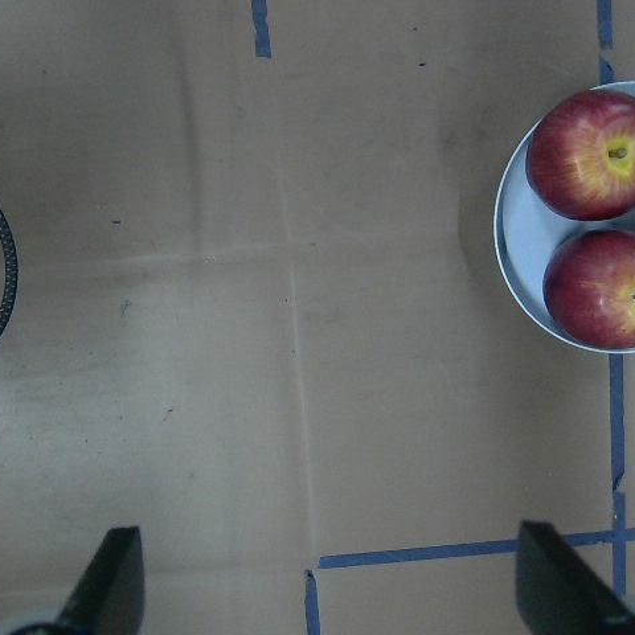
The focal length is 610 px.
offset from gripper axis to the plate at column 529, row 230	right by 16.2 centimeters, up by 9.4 centimeters
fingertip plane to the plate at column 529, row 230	27.8 centimeters
